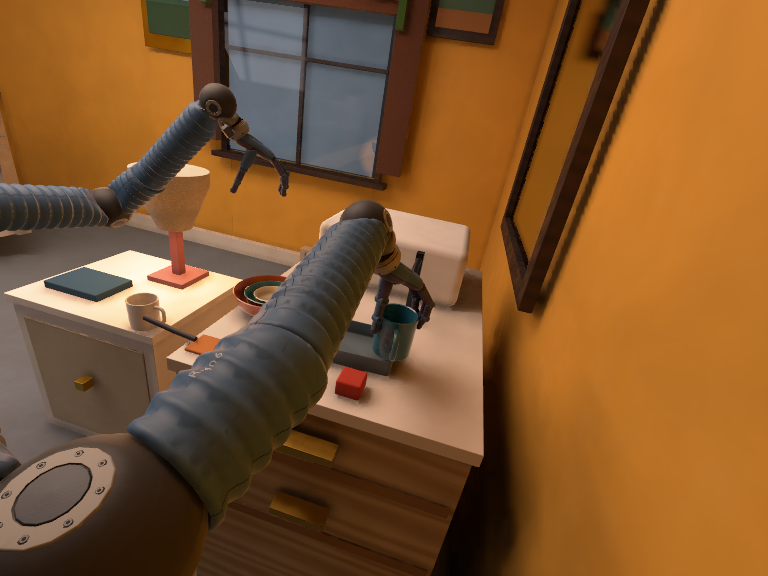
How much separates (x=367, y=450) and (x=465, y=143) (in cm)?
240.9

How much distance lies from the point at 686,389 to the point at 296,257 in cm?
306.8

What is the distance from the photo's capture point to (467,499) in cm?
124.8

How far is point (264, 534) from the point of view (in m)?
0.886

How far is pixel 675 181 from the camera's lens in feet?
1.561

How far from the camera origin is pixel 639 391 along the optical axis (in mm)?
440

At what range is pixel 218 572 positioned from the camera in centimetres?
101.0

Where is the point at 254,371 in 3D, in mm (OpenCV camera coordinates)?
(-93, 60, 263)

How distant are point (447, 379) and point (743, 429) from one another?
1.737 feet

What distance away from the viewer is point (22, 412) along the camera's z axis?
152.2 centimetres

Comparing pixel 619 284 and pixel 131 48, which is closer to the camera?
pixel 619 284

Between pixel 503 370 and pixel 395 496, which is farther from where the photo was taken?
pixel 503 370

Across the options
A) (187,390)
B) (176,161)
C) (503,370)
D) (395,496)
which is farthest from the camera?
(503,370)

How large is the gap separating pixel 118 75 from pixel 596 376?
3997 millimetres

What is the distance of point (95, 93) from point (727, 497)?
435.4cm

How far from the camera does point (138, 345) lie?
3.915ft

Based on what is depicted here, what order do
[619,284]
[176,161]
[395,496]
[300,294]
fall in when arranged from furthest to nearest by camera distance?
[176,161] > [395,496] > [619,284] > [300,294]

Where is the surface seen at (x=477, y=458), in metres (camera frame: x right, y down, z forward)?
(0.160, 0.291, 0.627)

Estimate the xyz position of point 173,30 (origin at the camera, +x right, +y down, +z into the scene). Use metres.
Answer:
(-1.560, -1.909, 2.721)

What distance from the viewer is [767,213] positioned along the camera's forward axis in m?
0.321

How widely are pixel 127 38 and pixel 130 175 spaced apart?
2.834 m

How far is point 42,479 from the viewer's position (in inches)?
7.06

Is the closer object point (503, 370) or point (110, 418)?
point (503, 370)
